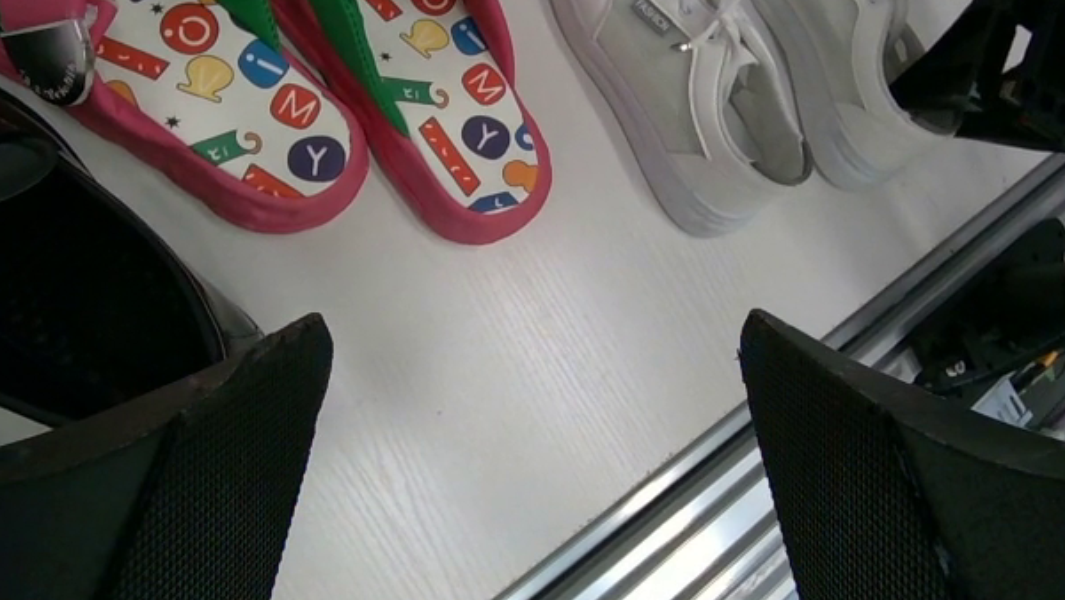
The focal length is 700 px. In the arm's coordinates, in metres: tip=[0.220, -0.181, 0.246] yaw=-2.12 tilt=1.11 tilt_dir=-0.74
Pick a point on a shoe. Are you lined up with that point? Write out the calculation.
Shoe: pixel (91, 318)
Going straight down, the gripper lands at: (382, 361)
Gap right in the picture: about -0.131 m
Gap up in the picture: about 0.016 m
Picture right, in the arm's axes = (cos(yaw), sin(yaw)) = (cos(-2.12), sin(-2.12)) = (-0.522, -0.853)
Picture up, in the arm's axes = (-sin(yaw), cos(yaw)) = (0.853, -0.522)
Move = gap right * picture right + gap up * picture up = -0.131 * (-0.522, -0.853) + 0.016 * (0.853, -0.522) = (0.082, 0.103) m
New position = tip + move = (0.220, -0.181) + (0.082, 0.103) = (0.302, -0.078) m
Length of the move = sqrt(0.082^2 + 0.103^2) = 0.132 m
Lined up (within 0.02 m)? 0.132 >= 0.02, so no
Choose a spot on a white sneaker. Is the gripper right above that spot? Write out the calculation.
White sneaker: pixel (678, 54)
Going straight down, the gripper lands at: (382, 361)
Gap right in the picture: about 0.151 m
Gap up in the picture: about 0.171 m
Picture right, in the arm's axes = (cos(yaw), sin(yaw)) = (cos(-2.12), sin(-2.12)) = (-0.522, -0.853)
Picture up, in the arm's axes = (-sin(yaw), cos(yaw)) = (0.853, -0.522)
Move = gap right * picture right + gap up * picture up = 0.151 * (-0.522, -0.853) + 0.171 * (0.853, -0.522) = (0.067, -0.218) m
New position = tip + move = (0.220, -0.181) + (0.067, -0.218) = (0.287, -0.399) m
Length of the move = sqrt(0.067^2 + (-0.218)^2) = 0.228 m
Lined up (within 0.02 m)? 0.228 >= 0.02, so no
